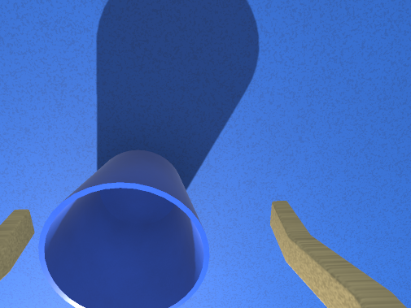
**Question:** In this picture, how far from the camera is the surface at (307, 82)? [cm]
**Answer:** 22.7 centimeters.

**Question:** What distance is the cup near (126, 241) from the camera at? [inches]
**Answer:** 9.4 inches.

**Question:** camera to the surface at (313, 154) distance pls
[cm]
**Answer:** 24.8 centimeters.

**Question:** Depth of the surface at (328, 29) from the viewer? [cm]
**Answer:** 21.5 centimeters.

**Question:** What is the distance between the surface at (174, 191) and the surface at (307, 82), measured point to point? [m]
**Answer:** 0.121 meters.

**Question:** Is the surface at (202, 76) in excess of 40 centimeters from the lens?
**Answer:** No.

